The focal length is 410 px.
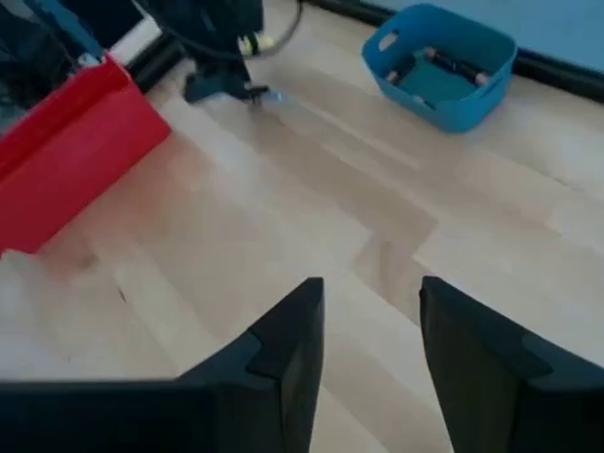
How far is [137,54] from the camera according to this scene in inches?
28.27

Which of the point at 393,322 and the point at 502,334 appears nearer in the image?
the point at 502,334

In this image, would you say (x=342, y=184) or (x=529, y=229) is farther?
(x=342, y=184)

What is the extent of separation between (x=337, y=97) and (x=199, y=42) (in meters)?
0.175

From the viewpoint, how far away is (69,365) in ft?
1.593

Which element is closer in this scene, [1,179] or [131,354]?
[131,354]

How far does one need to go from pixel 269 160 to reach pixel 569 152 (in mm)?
328

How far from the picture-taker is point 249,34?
0.493 meters

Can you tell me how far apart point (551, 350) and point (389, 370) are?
0.302 metres

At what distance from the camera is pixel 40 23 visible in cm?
59.3

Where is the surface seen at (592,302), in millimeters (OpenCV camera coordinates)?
(231, 61, 305)

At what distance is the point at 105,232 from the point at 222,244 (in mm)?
192

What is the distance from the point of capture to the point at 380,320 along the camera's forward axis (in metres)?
0.367

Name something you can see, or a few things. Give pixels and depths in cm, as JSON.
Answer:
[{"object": "grey-blue dish", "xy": [441, 52], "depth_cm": 47.1}]

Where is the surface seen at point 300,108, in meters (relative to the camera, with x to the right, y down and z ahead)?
(-0.001, -0.153, 0.536)

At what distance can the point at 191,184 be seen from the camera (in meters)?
0.548

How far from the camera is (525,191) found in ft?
1.206

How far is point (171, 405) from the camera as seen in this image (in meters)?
0.036
